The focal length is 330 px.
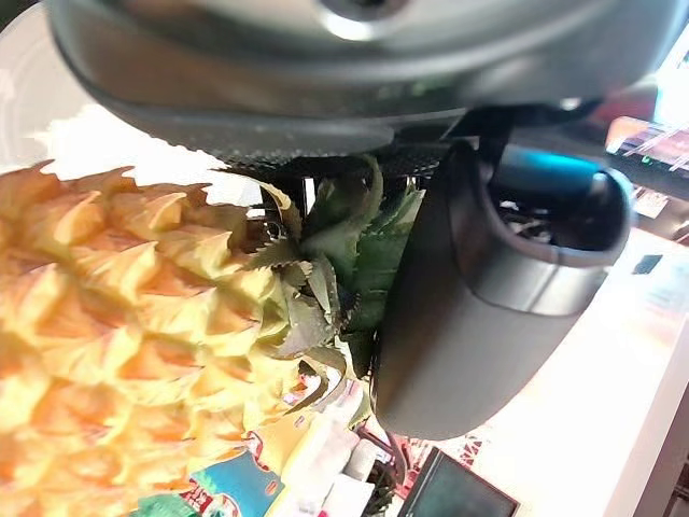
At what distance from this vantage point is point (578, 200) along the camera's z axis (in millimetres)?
56

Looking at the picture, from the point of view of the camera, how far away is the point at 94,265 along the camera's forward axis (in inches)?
3.15

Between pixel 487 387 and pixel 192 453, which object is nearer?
pixel 487 387

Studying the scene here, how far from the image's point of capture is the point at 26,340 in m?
0.070

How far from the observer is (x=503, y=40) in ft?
0.144

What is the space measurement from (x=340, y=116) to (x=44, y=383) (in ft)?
0.287

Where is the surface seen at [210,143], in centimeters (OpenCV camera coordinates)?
(-2.8, -2.4, 6.2)

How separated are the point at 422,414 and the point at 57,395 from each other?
0.282ft

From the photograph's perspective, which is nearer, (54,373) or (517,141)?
(517,141)

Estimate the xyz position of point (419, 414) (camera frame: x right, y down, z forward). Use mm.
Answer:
(15, 35, 81)

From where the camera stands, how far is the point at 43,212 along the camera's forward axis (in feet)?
0.260

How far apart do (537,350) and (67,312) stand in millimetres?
103

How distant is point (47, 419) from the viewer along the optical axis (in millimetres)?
75

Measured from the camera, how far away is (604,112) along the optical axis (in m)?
0.053

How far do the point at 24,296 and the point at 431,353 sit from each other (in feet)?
0.286

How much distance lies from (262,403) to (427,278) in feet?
0.211

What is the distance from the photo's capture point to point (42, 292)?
0.239 feet

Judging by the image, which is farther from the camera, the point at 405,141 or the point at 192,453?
the point at 192,453

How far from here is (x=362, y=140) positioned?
6.2 centimetres

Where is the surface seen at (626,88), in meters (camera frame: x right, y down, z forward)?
(0.041, -0.028, 0.050)

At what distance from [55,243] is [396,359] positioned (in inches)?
3.38
